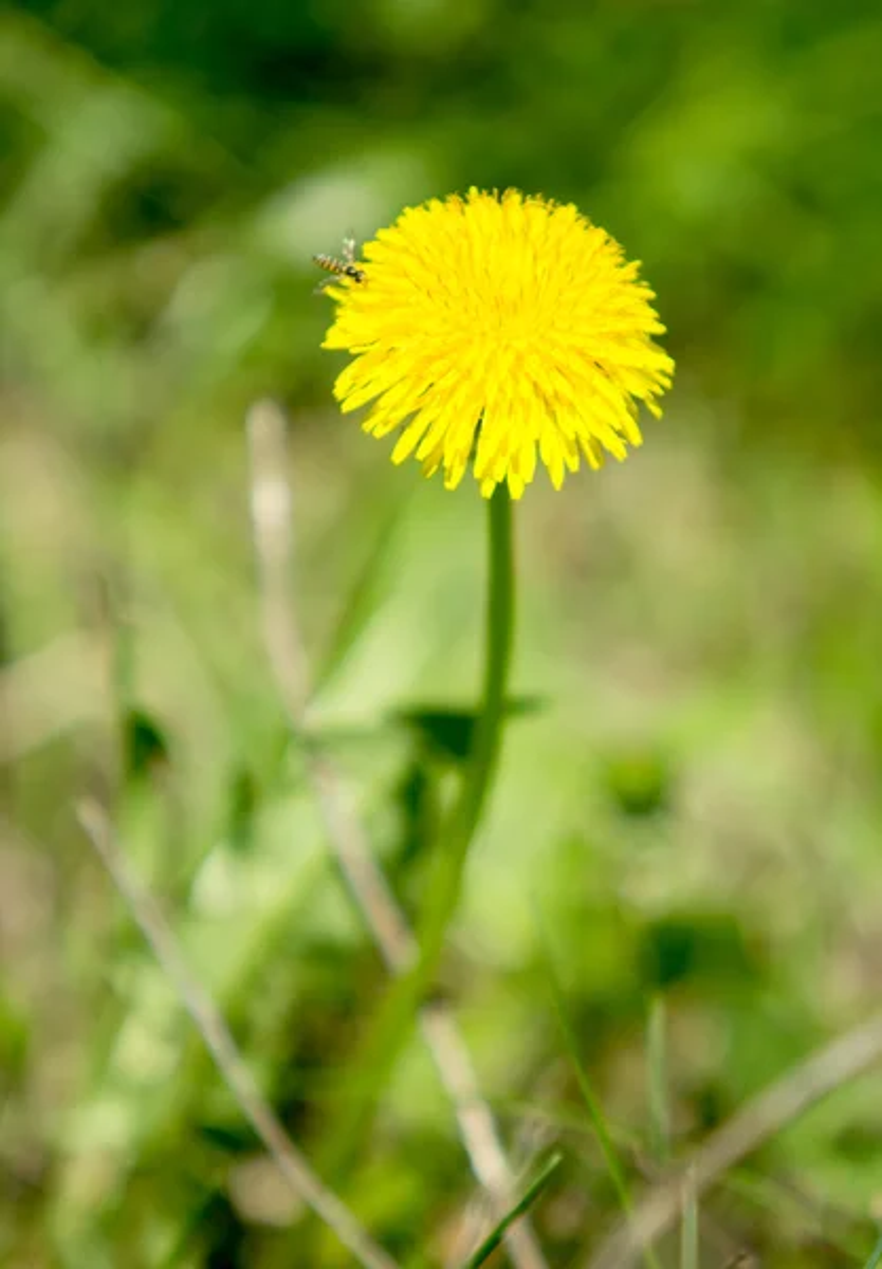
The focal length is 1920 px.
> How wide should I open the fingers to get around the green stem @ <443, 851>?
Approximately 0.4 centimetres
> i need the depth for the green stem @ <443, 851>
Approximately 24.1 centimetres
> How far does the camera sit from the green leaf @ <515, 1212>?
Approximately 21.2 centimetres
